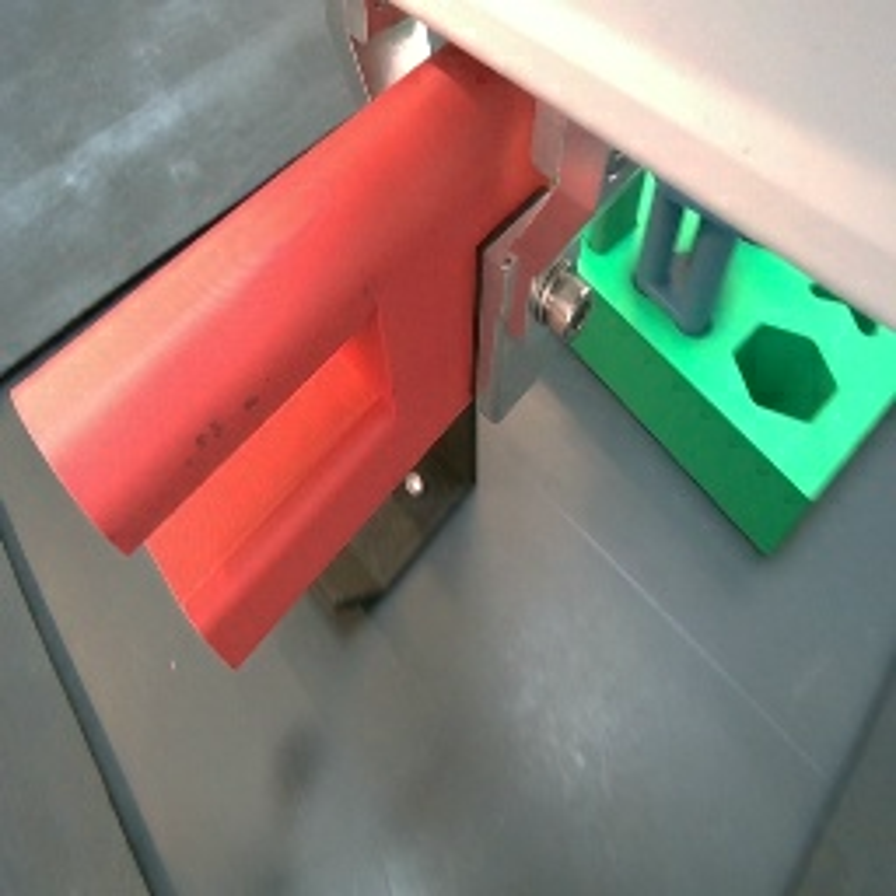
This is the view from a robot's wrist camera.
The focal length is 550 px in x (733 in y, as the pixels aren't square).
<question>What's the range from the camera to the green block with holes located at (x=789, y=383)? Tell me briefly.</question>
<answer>I'd say 32.5 cm.</answer>
